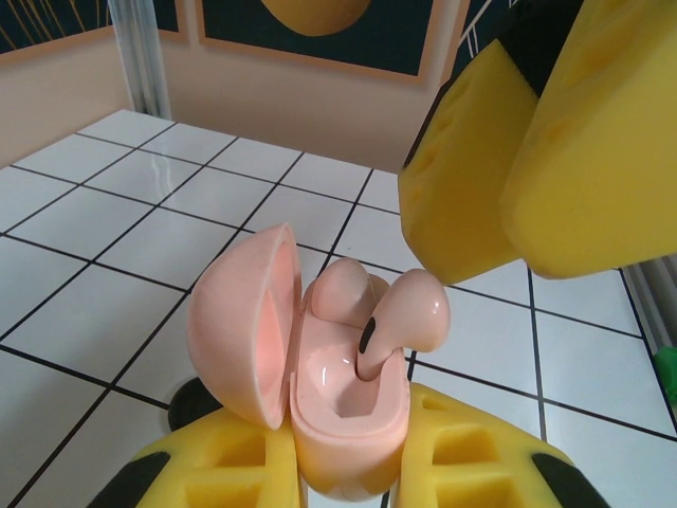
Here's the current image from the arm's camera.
distance from camera to the pale pink earbud near x=409, y=318, in cm? Answer in a sentence.
Answer:
The estimated depth of the pale pink earbud near x=409, y=318 from the camera is 7 centimeters.
Let me know the length of the lid near x=245, y=302. (Unit: cm) Answer in a sentence.
Answer:
The object referred to as the lid near x=245, y=302 is roughly 3 centimeters long.
